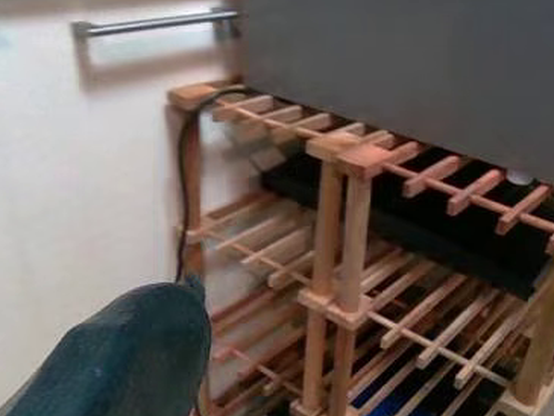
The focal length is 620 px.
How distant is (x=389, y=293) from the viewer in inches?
27.97

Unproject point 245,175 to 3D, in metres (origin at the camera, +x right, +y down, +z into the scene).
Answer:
(-0.042, -0.044, 0.876)

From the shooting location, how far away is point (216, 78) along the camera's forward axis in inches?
30.99

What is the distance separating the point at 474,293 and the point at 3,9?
56.6 cm

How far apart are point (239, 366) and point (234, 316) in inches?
4.34

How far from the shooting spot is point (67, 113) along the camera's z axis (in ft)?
2.14

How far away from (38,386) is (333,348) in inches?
27.46

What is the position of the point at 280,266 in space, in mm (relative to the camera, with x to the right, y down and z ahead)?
(5, 72, 757)

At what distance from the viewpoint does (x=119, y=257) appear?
30.11 inches

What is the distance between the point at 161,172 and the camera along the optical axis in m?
0.77

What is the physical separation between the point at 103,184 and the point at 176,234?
14.0 centimetres

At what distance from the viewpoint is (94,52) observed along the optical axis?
65.3cm

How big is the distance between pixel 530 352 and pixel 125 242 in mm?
478

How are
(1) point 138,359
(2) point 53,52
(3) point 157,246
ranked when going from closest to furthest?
1. (1) point 138,359
2. (2) point 53,52
3. (3) point 157,246

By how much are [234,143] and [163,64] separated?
155mm

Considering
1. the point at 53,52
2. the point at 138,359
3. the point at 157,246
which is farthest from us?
the point at 157,246

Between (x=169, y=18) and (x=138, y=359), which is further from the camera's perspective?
(x=169, y=18)

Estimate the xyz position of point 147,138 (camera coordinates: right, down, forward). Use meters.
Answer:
(-0.145, -0.078, 0.740)

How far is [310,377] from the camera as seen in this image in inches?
29.70

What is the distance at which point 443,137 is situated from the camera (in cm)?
60.5

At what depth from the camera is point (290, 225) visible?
0.90 metres

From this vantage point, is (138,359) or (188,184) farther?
(188,184)
